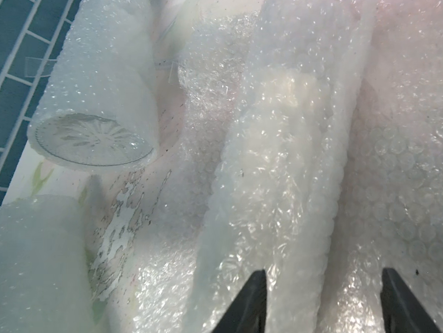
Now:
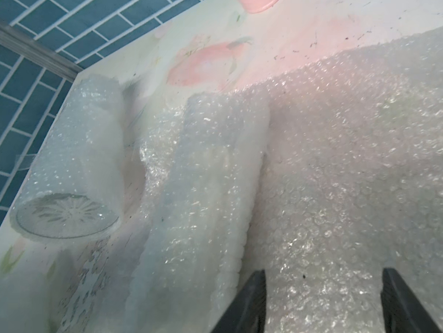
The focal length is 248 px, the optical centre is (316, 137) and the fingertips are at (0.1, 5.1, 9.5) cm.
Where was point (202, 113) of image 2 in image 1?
[282, 24]
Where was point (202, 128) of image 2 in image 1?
[283, 48]
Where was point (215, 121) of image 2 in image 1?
[300, 39]
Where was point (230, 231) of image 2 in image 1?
[319, 198]
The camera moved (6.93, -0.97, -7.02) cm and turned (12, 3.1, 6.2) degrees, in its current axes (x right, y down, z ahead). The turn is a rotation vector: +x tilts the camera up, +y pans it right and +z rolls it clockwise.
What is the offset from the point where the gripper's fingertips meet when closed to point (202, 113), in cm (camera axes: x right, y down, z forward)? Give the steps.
Same point in image 1: (282, 24)
Lens distortion: small
Without the rotation = (282, 24) rotated by (-12, -3.1, -6.2) degrees = (262, 86)
Shift in x = 262 - 202 = 60 px
Pixels from centre = 262 - 316 = -54 px
Depth = (focal length · move right - pixels from centre · move ahead) / shift = (248 · 6.93 - (-54) · (-7.02)) / 60 = (1718.64 - 379.08) / 60 = 1339.56 / 60 = 22.3 cm
Right of the camera ≈ -10.2 cm
Down from the camera ≈ -2.0 cm
Offset = (right, down, depth) - fingertips = (-10.2, -2.0, 22.3) - (0.1, 5.1, 9.5) = (-10.3, -7.1, 12.8) cm
Between the fingers? no
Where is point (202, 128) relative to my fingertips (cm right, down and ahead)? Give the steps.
Same point in image 1: (283, 48)
Lens distortion: small
Without the rotation = (283, 48) rotated by (-12, -3.1, -6.2) degrees = (265, 107)
Shift in x = 265 - 202 = 63 px
Pixels from centre = 265 - 316 = -51 px
Depth = (focal length · move right - pixels from centre · move ahead) / shift = (248 · 6.93 - (-51) · (-7.02)) / 63 = (1718.64 - 358.02) / 63 = 1360.62 / 63 = 21.6 cm
Right of the camera = (x - centre x) · depth / focal length = (202 - 316) · 21.6 / 248 = -9.9 cm
Down from the camera = (y - centre y) · depth / focal length = (128 - 137) · 21.6 / 248 = -0.8 cm
Offset = (right, down, depth) - fingertips = (-9.9, -0.8, 21.6) - (0.1, 5.1, 9.5) = (-10.0, -5.9, 12.1) cm
Between the fingers? no
